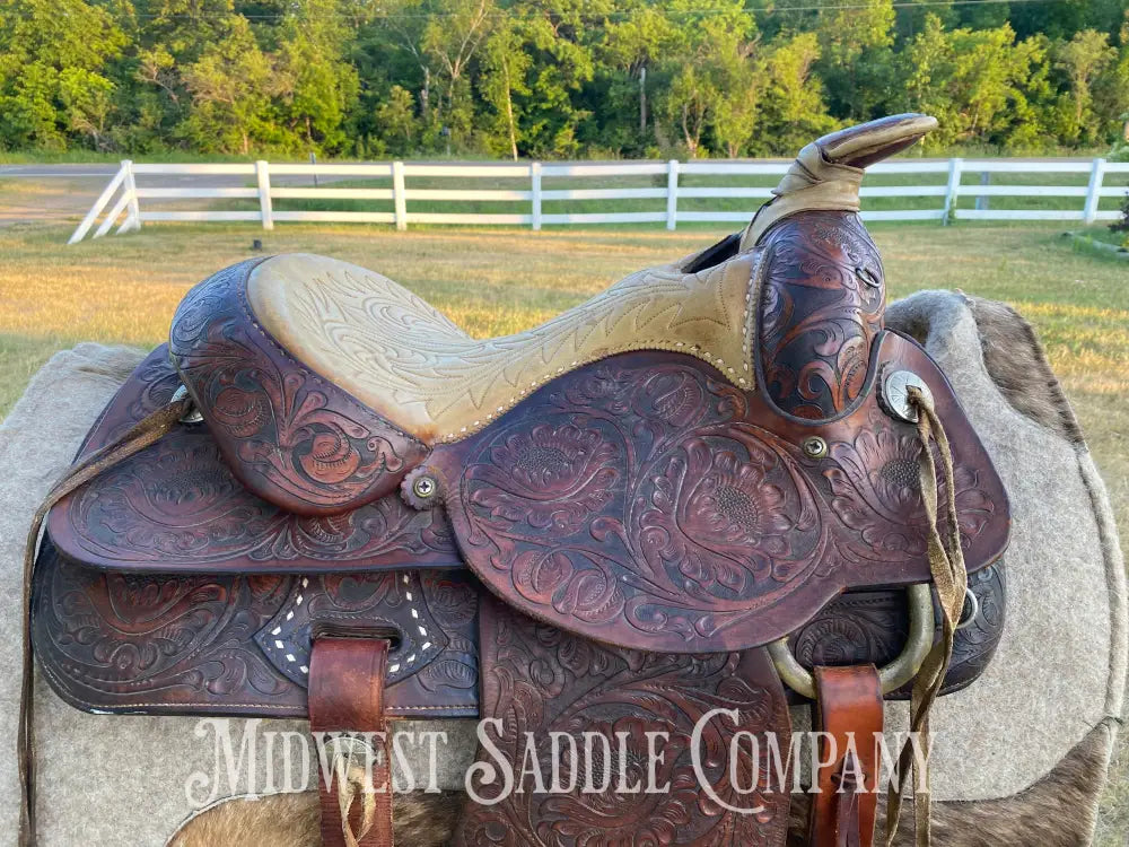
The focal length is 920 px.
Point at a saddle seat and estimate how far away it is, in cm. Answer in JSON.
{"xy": [483, 369], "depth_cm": 70.9}
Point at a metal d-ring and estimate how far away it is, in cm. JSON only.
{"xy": [885, 672], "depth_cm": 60.8}
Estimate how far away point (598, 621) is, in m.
0.574
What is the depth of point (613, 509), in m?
0.614
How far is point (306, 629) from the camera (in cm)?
61.5
